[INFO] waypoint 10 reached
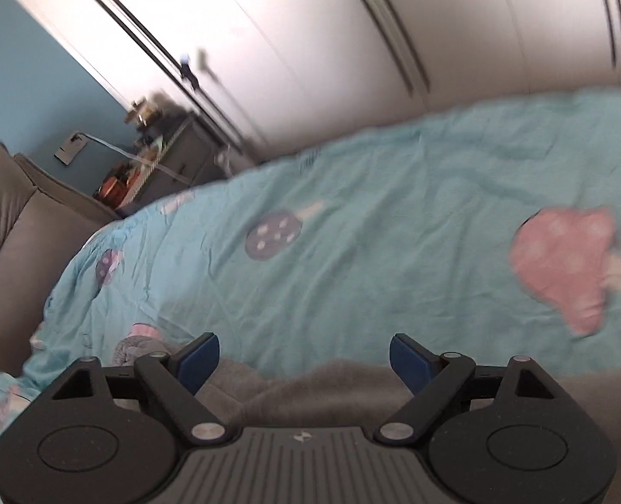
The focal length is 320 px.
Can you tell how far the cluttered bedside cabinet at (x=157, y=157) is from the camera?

145 cm or so.

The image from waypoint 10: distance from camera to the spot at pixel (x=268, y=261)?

I'd say 35 cm.

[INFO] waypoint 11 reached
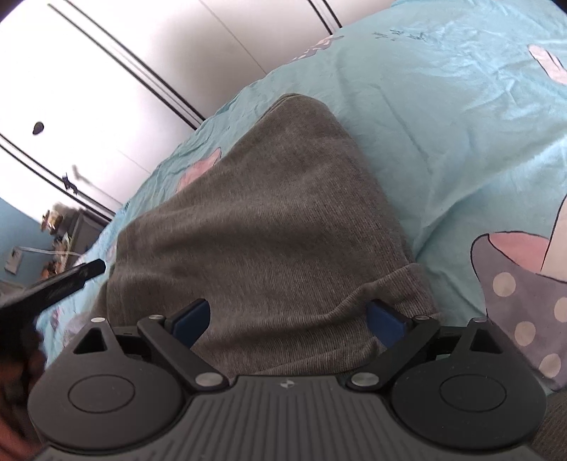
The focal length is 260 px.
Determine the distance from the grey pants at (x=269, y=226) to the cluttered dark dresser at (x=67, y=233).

Best guess: 197 cm.

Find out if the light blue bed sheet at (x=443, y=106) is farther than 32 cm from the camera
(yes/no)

No

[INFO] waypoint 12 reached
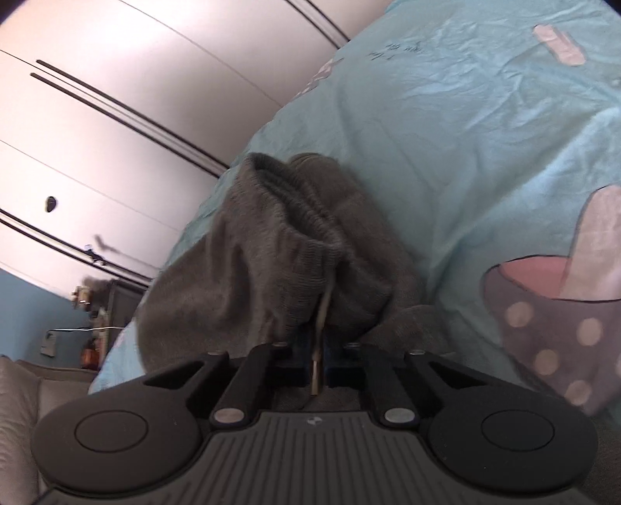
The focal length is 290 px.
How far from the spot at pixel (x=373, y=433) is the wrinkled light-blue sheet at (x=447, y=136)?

That's roughly 27 cm.

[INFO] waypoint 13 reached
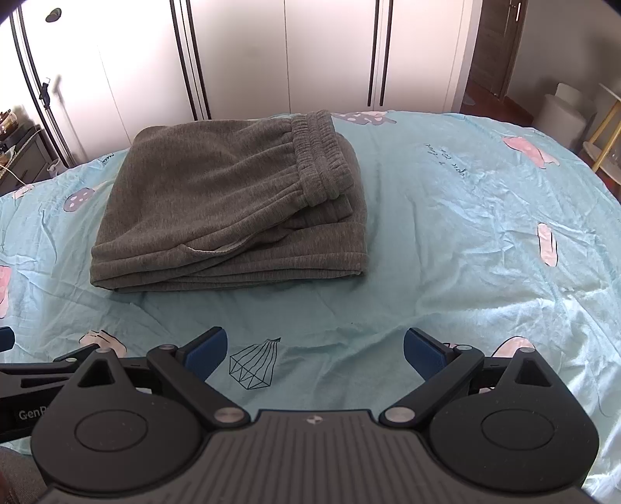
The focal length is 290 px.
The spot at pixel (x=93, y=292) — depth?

Roughly 34 cm from the viewpoint.

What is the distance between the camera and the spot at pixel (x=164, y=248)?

The depth is 31 cm.

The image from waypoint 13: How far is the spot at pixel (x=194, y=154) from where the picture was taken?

Estimated at 38 cm.

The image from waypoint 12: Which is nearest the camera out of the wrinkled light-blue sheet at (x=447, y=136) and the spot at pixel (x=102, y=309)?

The wrinkled light-blue sheet at (x=447, y=136), by the look of it.

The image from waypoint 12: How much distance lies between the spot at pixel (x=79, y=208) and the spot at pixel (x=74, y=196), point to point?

approx 8 cm

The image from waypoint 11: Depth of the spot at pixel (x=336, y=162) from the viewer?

19 cm, roughly.

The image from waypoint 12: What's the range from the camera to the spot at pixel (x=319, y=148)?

37 cm from the camera.

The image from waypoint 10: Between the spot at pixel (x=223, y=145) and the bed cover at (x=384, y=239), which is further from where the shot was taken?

The spot at pixel (x=223, y=145) is more distant.

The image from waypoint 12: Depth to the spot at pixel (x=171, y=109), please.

Its depth is about 112 cm.

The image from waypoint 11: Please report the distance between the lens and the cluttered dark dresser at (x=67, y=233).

The depth is 142 cm.

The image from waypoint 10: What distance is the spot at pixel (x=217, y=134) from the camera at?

It's roughly 170 cm from the lens.

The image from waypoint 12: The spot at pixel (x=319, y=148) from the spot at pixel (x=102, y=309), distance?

Around 193 cm.

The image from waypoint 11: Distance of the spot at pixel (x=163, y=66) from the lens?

I'd estimate 102 cm.

